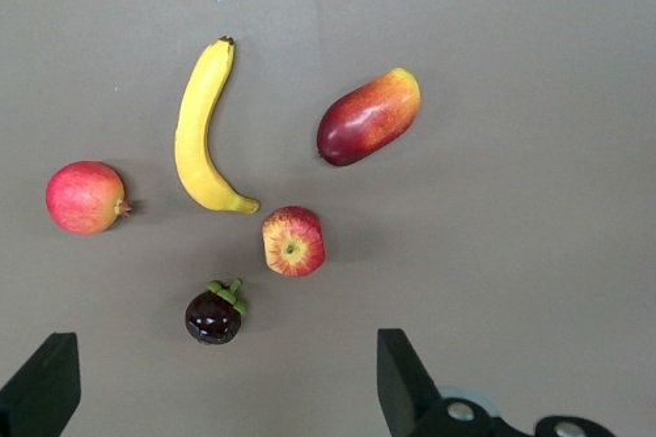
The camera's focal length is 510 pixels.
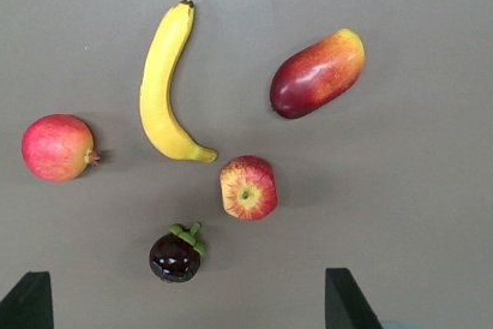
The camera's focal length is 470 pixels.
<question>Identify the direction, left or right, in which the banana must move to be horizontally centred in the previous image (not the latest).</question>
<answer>right</answer>
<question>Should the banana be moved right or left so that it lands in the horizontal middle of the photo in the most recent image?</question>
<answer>right</answer>
